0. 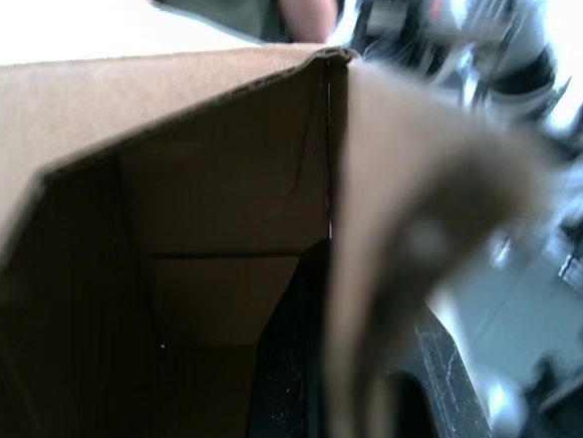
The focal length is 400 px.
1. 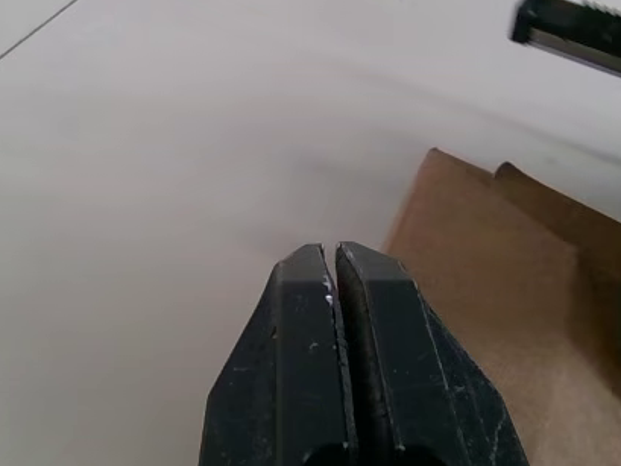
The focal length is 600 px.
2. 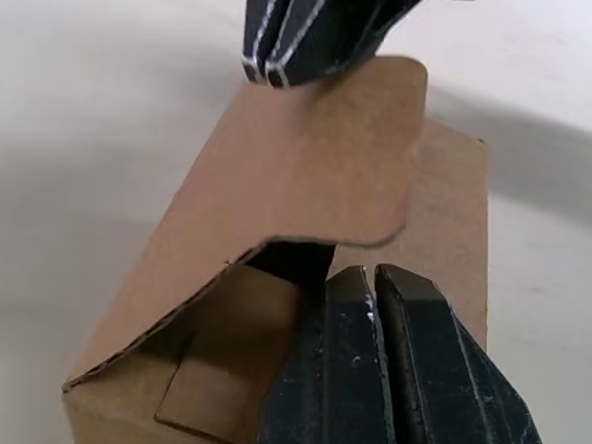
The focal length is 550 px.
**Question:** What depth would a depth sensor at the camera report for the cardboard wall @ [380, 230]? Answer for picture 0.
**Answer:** 59mm

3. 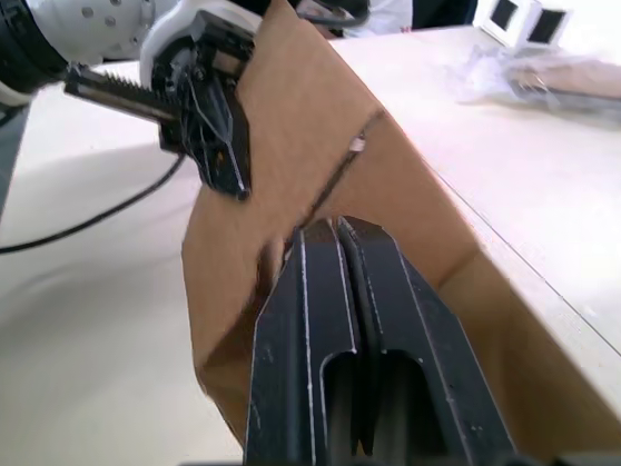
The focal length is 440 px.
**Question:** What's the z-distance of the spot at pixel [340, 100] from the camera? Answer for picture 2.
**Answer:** 98mm

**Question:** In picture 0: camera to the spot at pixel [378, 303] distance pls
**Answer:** 62mm

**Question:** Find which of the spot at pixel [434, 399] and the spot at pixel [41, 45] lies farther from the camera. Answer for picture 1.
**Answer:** the spot at pixel [41, 45]

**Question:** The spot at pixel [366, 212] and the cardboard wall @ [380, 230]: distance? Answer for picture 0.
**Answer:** 5mm

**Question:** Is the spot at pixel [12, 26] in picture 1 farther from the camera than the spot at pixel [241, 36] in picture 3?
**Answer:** yes

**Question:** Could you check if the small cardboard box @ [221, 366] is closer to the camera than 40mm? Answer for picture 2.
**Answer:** no

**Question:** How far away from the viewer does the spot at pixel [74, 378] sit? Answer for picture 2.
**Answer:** 89mm

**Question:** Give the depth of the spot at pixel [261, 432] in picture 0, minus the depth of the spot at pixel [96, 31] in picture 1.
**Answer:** -194mm

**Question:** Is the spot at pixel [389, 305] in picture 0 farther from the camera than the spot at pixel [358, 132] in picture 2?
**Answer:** no

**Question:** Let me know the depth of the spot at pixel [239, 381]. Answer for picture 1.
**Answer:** 68mm

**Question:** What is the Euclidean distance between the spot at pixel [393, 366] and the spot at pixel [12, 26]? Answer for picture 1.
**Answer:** 239mm

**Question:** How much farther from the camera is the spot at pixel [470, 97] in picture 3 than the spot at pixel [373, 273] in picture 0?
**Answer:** 456mm

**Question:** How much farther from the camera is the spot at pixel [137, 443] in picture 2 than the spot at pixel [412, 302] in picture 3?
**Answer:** 21mm

